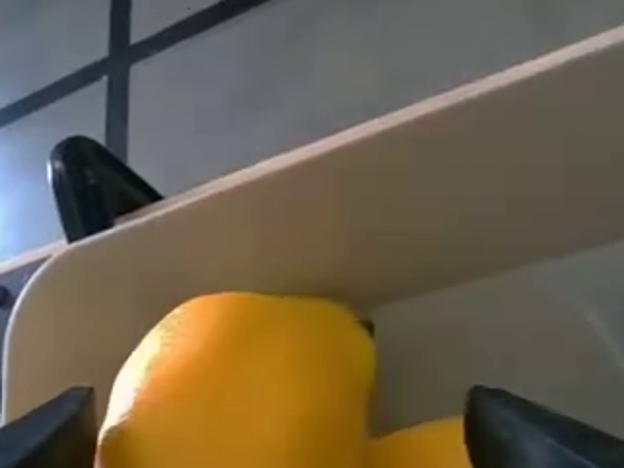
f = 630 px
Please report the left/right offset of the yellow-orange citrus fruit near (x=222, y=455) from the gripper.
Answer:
11 mm to the left
